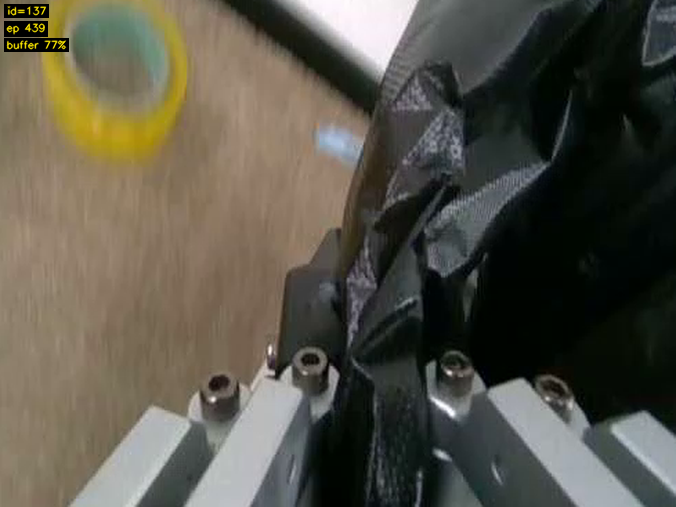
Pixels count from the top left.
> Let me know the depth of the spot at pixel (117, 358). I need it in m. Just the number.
0.363
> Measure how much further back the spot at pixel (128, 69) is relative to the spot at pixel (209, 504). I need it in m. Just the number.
0.343
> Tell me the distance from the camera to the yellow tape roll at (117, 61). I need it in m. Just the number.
0.403
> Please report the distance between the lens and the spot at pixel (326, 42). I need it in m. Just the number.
0.508
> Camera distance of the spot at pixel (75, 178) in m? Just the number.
0.376
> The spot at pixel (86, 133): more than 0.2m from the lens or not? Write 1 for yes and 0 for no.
1
